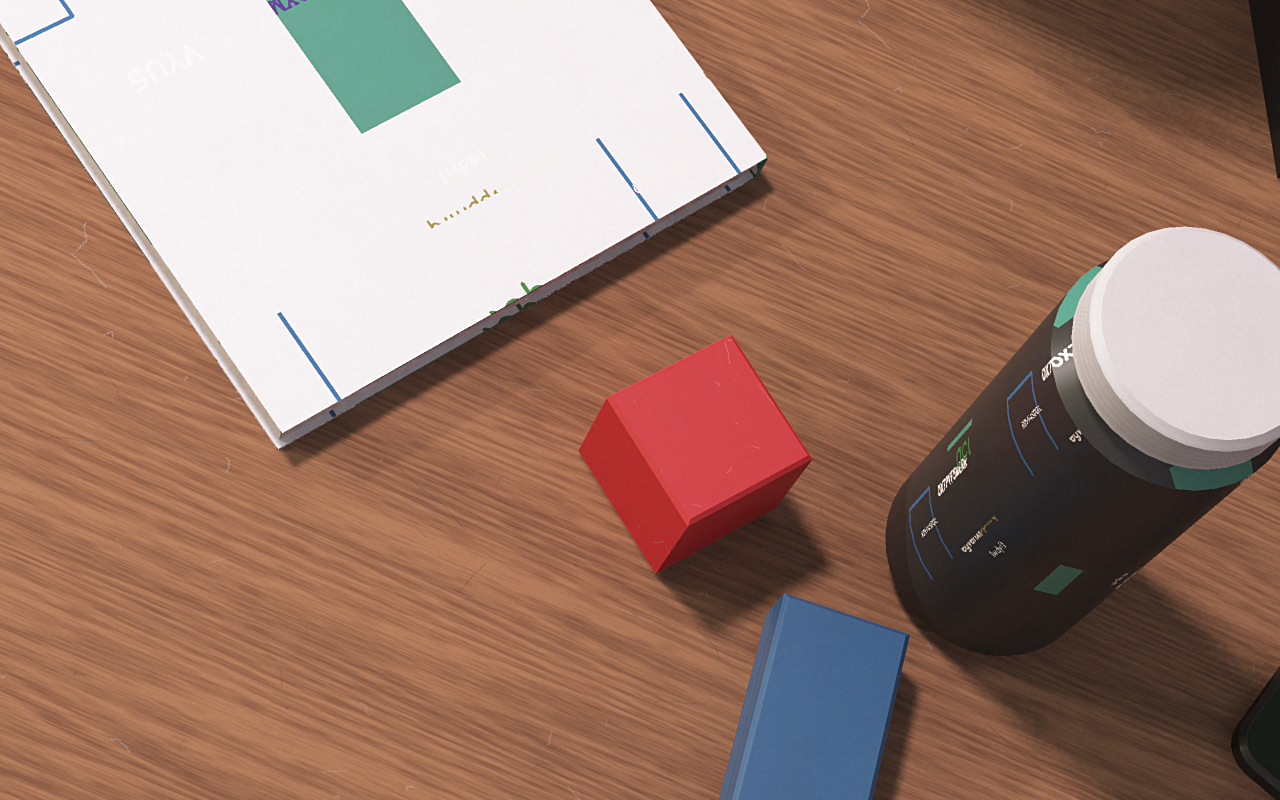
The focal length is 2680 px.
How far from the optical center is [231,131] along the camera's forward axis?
28.54 inches

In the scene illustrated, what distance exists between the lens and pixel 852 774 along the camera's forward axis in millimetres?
683

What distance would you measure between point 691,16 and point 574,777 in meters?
0.23

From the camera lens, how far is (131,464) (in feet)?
2.28

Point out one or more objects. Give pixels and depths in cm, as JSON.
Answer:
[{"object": "jar", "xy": [1095, 443], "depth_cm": 60.6}]

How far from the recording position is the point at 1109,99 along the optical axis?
80.7cm

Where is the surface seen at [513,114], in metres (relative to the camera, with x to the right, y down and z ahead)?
(-0.035, -0.079, 0.746)

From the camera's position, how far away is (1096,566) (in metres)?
0.66

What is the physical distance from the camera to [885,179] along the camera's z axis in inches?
30.66

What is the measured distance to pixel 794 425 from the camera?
74.2 cm

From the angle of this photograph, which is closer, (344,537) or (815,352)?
(344,537)

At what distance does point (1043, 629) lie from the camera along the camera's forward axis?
2.303 ft

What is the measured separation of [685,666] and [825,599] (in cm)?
4.4

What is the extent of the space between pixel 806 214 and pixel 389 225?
0.12m

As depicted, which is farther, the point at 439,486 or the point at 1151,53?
the point at 1151,53

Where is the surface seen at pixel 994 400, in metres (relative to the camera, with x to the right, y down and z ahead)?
(0.086, 0.000, 0.651)

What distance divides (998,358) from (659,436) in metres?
0.12
